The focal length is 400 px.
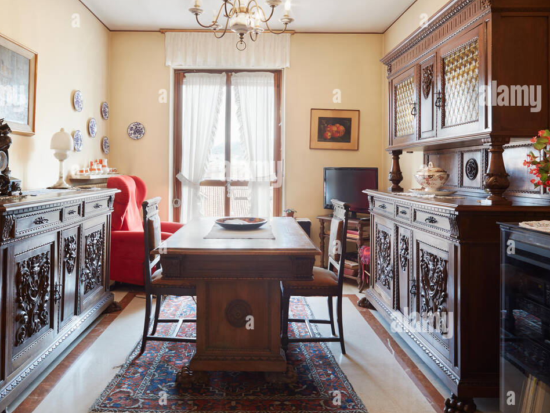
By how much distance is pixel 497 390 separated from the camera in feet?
7.58

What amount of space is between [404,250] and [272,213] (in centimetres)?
276

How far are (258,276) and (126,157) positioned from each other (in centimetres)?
382

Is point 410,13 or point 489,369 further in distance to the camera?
point 410,13

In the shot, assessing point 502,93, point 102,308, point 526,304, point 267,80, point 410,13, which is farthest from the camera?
point 267,80

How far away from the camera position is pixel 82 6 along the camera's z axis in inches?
174

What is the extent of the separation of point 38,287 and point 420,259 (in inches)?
98.7

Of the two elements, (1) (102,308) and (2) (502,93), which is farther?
(1) (102,308)

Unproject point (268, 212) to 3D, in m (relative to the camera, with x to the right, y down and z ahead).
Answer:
(-0.09, 0.09, 5.70)

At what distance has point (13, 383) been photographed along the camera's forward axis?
6.84 feet

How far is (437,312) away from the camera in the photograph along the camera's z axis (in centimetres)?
259

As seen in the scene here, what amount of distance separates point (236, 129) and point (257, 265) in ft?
12.0

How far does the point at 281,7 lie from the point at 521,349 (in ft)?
13.4

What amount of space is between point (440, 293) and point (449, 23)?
1838 millimetres

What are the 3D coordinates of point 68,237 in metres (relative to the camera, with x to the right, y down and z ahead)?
(-1.49, 0.22, 2.81)

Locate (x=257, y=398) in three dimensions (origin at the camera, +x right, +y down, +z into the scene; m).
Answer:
(-0.11, 1.10, 2.33)

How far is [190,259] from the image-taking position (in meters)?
2.37

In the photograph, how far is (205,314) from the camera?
8.20 feet

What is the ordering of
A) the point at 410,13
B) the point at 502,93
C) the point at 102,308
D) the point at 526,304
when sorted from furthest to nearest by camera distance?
the point at 410,13 → the point at 102,308 → the point at 502,93 → the point at 526,304

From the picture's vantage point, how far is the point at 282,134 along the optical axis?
5621 mm

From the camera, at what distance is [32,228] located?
2.28 m

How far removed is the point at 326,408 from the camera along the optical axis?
226cm

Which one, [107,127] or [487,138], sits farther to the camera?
[107,127]
